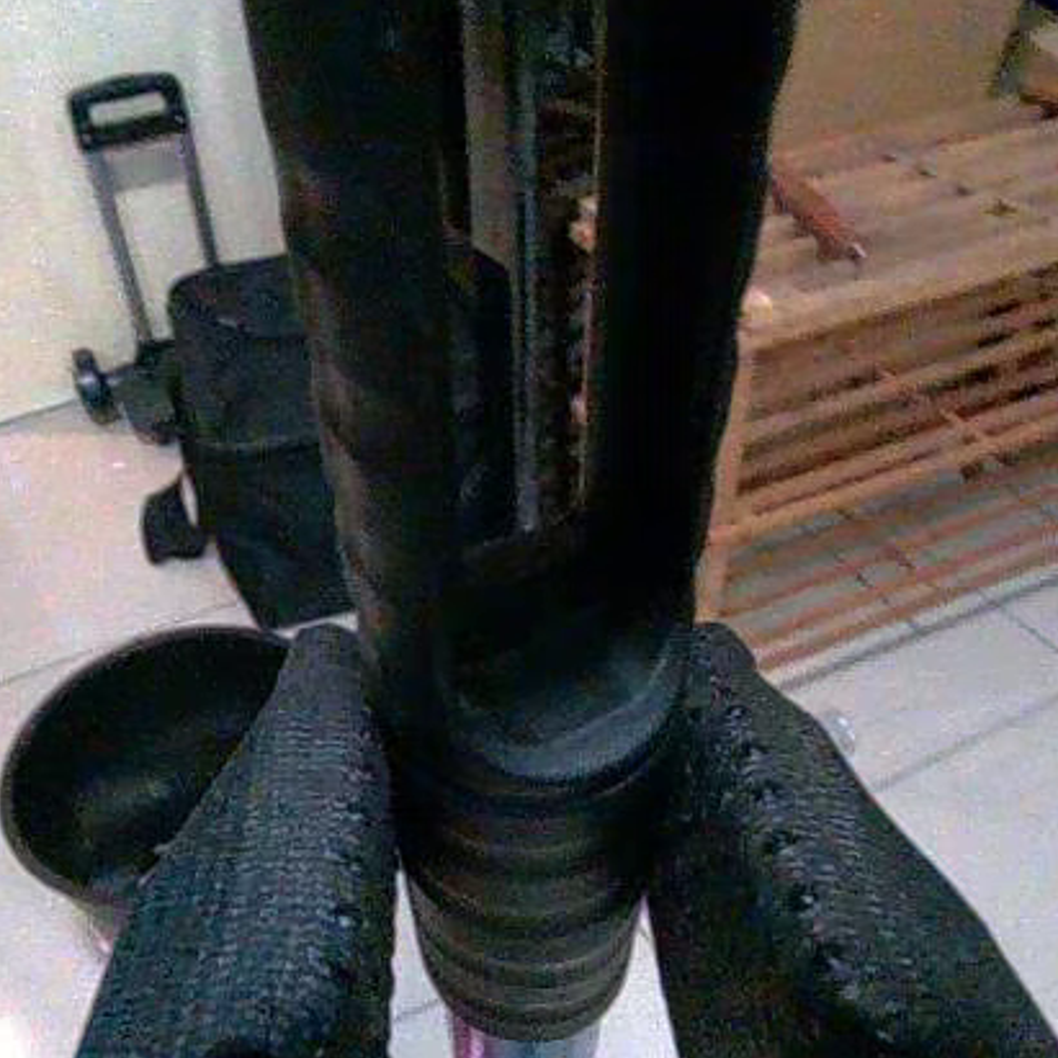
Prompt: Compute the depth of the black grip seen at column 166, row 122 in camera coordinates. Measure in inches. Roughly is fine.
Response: About 52 in.

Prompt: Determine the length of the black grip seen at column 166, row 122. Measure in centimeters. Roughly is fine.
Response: About 14 cm.

